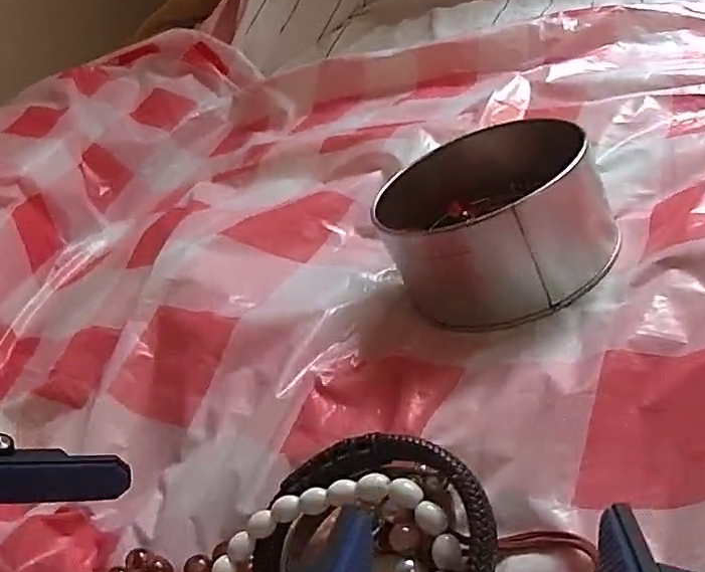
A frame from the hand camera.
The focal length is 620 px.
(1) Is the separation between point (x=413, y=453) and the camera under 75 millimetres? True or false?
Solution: False.
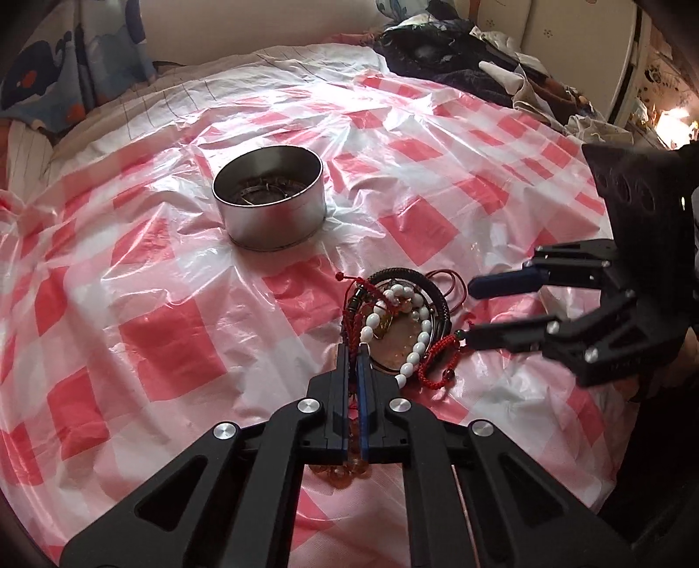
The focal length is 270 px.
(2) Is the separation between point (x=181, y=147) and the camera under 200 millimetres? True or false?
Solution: False.
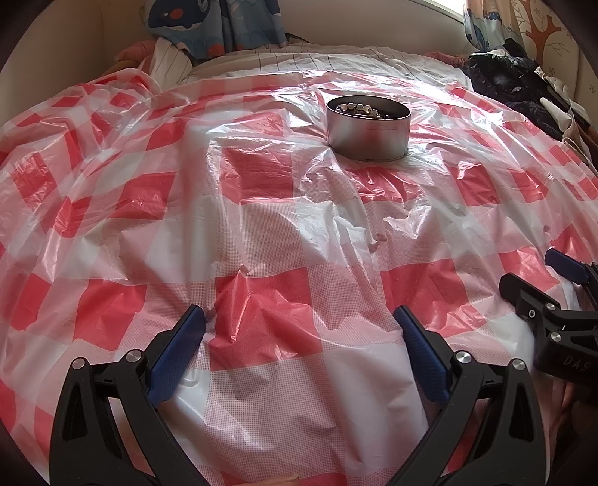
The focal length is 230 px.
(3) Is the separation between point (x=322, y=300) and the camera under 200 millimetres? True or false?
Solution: True.
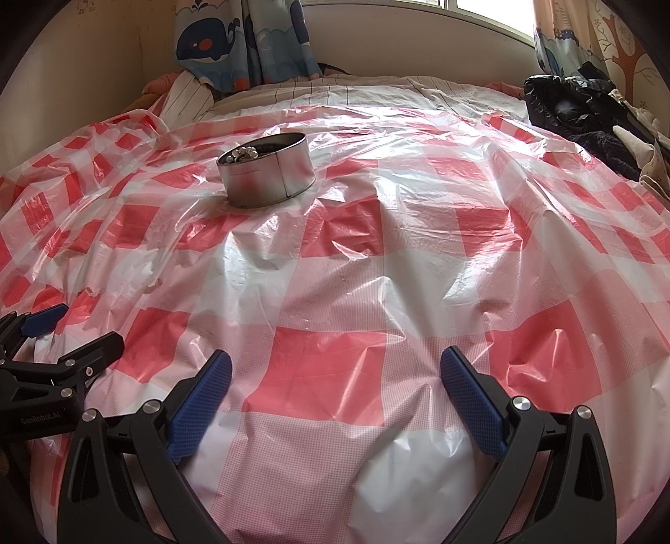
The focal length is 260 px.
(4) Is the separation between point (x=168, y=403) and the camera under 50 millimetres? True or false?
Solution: False.
